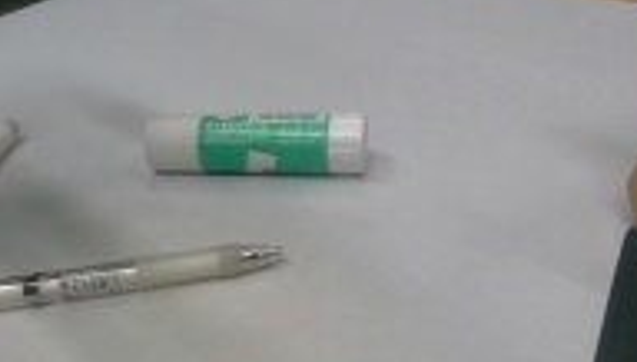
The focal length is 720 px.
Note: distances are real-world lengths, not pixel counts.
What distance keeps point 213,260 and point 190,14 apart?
0.971ft

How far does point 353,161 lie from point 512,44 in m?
0.159

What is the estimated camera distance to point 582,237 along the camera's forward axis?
10.82 inches

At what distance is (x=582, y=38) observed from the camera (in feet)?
1.383

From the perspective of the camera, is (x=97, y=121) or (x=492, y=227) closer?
(x=492, y=227)

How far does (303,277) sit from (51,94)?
0.237 metres

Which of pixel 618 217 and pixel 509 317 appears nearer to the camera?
pixel 509 317

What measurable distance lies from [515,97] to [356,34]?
11.9 cm

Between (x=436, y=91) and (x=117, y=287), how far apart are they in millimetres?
198

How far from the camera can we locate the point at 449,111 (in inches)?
14.22

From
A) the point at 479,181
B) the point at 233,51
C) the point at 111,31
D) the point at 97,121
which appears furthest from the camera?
the point at 111,31

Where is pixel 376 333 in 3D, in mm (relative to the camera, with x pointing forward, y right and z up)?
(238, 18, -49)

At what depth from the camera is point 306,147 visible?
307 mm

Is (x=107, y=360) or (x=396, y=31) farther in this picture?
(x=396, y=31)

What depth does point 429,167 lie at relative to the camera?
32.1 centimetres

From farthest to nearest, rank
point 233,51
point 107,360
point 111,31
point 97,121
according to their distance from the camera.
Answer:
point 111,31
point 233,51
point 97,121
point 107,360

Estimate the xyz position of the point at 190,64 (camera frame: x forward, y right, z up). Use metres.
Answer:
(0.439, -0.079, 0.071)

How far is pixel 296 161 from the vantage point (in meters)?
0.309

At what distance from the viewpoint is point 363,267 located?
267mm

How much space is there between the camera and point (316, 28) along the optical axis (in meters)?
0.469

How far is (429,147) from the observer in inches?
13.18

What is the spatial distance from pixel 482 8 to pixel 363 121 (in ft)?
0.648

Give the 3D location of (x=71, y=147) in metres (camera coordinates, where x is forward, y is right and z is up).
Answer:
(0.359, -0.128, 0.018)
